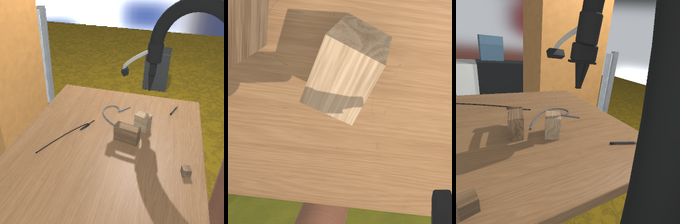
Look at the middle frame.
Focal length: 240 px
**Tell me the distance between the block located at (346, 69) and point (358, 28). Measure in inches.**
1.8

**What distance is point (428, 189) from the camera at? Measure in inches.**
12.2

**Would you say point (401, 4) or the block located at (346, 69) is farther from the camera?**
point (401, 4)

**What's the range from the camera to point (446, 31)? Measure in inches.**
7.7

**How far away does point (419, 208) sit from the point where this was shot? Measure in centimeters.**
33.7

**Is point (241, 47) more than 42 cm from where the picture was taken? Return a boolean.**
false

